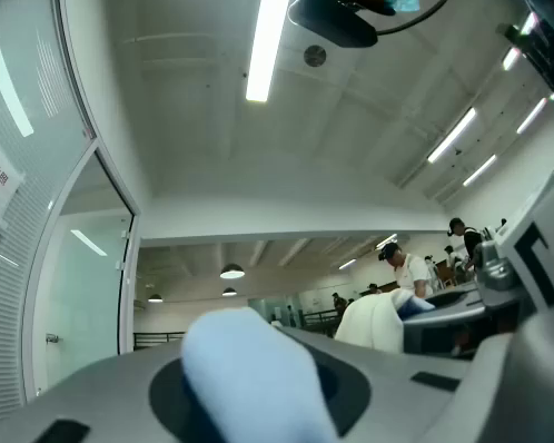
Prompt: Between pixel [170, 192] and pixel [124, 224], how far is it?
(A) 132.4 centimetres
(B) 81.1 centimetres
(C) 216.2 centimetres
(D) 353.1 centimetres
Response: B

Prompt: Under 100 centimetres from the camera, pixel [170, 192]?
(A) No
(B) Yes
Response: A

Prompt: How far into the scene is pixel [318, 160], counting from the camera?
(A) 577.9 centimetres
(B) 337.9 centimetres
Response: B

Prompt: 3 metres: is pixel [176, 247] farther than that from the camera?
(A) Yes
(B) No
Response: A

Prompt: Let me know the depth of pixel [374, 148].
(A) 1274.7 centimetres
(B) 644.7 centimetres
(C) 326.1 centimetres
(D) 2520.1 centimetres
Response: C

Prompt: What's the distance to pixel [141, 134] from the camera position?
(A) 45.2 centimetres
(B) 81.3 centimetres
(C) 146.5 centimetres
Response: C

